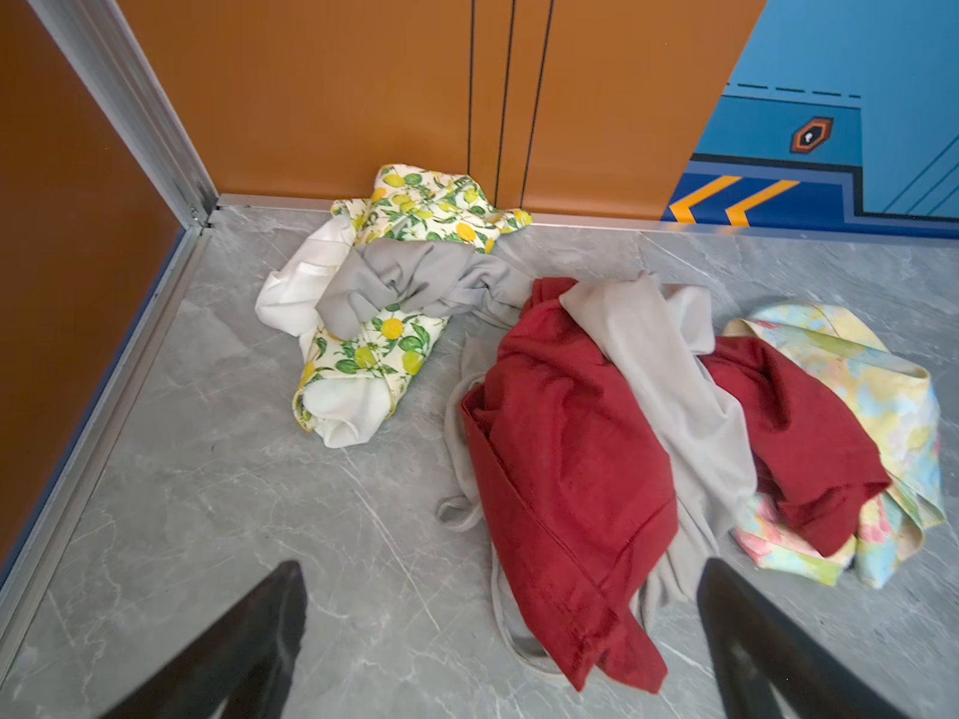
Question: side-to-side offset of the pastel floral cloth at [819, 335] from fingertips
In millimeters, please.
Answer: Right 295 millimeters

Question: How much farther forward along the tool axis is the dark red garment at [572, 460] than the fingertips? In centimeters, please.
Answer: 14.4 centimeters

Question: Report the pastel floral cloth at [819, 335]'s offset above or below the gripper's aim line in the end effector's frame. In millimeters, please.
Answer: Down 66 millimeters

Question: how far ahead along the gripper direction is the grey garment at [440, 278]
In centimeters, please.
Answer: 29.4 centimeters

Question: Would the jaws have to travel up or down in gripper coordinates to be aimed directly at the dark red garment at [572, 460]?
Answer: Down

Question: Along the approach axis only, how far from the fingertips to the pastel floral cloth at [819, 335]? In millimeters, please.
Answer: 273 millimeters

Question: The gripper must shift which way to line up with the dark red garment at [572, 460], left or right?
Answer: Right

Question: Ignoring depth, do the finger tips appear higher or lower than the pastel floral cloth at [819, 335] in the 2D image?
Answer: Lower

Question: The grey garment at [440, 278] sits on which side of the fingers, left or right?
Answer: Left

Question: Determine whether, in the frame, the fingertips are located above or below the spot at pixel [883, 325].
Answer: Below

